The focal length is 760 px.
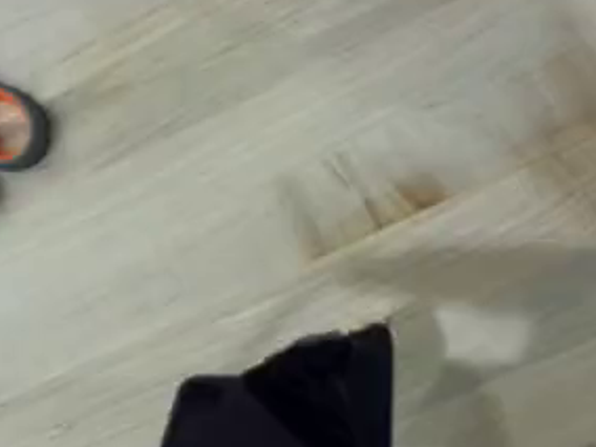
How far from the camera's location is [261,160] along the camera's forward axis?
0.402 metres

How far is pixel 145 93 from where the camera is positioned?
0.421 metres

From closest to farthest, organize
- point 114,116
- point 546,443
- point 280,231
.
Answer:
1. point 546,443
2. point 280,231
3. point 114,116

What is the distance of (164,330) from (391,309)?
11.8cm

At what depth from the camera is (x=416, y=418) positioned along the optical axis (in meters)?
0.366

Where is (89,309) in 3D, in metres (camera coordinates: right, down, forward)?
(-0.107, 0.046, 0.413)

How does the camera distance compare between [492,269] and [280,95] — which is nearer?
[492,269]

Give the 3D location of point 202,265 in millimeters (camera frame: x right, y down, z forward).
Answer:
(-48, 22, 402)

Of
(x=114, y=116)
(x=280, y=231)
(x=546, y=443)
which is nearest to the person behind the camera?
(x=546, y=443)

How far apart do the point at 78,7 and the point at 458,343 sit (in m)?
0.269

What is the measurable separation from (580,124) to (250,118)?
167 mm

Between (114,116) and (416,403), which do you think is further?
(114,116)

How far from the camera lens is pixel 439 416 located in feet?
1.194

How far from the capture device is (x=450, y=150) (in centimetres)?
38.0

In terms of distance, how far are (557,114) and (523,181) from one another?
0.121ft

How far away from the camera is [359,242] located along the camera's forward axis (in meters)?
0.384

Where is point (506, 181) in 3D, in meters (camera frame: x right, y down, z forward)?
(0.103, -0.021, 0.372)

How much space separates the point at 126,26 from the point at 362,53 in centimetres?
12.7

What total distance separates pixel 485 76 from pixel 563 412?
0.558 ft

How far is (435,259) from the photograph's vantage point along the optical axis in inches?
14.75

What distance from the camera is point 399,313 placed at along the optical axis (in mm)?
375

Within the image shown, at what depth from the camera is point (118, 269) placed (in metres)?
0.412

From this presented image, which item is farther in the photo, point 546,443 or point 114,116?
point 114,116
